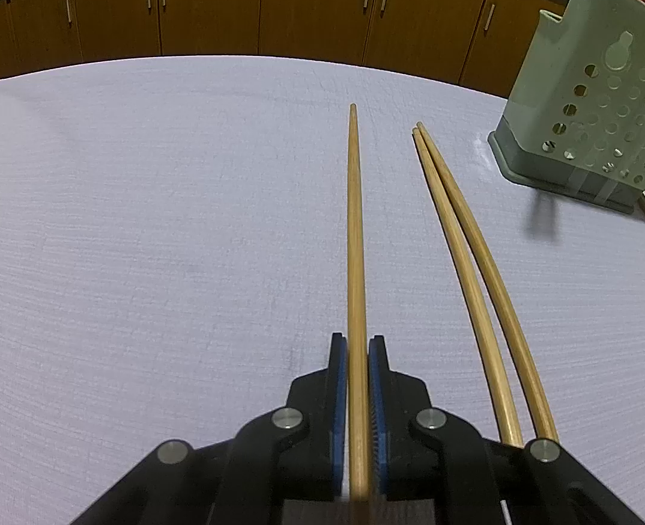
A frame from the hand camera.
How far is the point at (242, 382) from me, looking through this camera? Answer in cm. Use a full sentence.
The z-distance from the camera to the point at (242, 382) is 12.2 cm.

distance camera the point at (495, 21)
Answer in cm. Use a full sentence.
The point at (495, 21) lies at roughly 101.4 cm from the camera.

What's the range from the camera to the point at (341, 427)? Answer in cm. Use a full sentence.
The depth of the point at (341, 427) is 7.8 cm.

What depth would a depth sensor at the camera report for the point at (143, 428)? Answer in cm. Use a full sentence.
In this image, the depth of the point at (143, 428) is roughly 10.7 cm.

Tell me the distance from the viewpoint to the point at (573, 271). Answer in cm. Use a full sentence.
The point at (573, 271) appears at a camera distance of 17.0 cm.

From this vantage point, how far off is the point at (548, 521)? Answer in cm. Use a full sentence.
The camera's distance to the point at (548, 521) comes out to 4.4 cm.

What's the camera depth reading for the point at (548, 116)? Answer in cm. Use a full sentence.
The depth at the point at (548, 116) is 17.4 cm.

